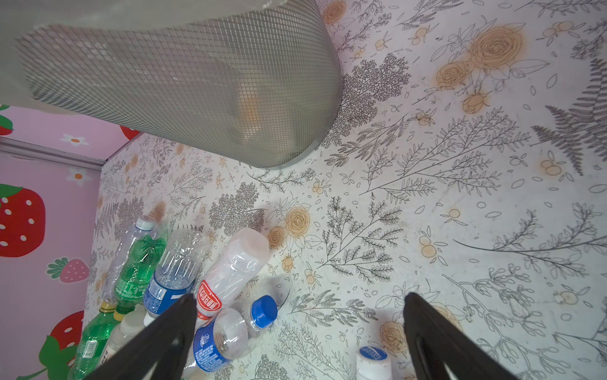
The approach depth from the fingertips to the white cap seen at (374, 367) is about 3.5 centimetres.
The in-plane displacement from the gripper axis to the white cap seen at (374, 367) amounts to 6.5 centimetres right and 12.6 centimetres down.
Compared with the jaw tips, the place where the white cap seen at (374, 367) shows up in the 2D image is lower.
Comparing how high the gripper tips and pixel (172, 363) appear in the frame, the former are higher.
